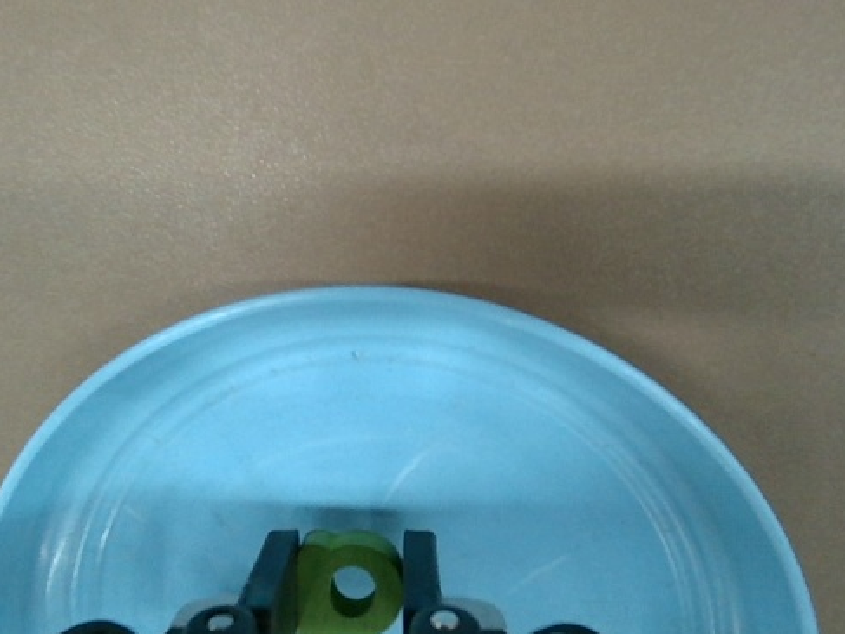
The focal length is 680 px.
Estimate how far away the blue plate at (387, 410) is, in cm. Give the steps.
True span ≈ 17.0 cm
Edge pixels: (12, 468), (783, 535)
Span in pixels = sqrt((783 - 12)^2 + (535 - 468)^2) = 774 px
Distance from the camera = focal length * true span / span in pixels = 680 * 17.0 / 774 = 14.9 cm
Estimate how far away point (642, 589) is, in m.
0.17
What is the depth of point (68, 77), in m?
0.16
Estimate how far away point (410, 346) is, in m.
0.16
